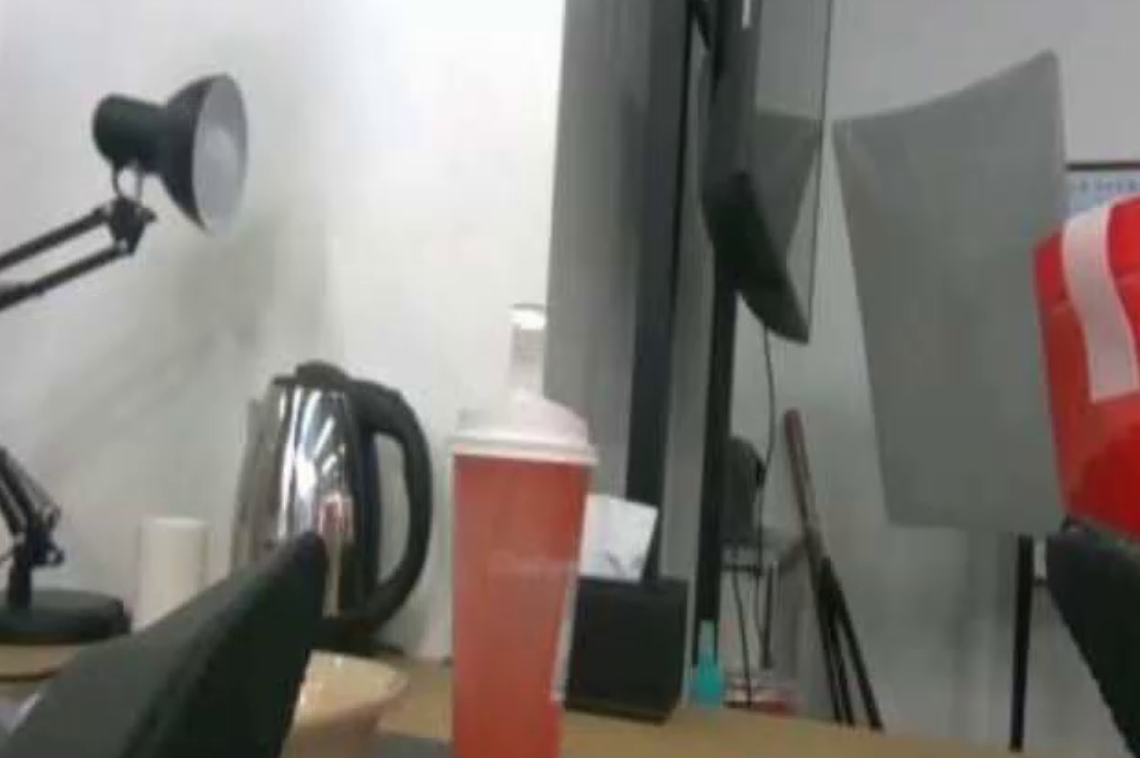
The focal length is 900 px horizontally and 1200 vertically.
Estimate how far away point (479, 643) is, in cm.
48.8
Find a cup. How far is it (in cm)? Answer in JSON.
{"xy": [516, 643], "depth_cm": 48.5}
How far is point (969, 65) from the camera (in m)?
2.951
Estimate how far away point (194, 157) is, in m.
0.855
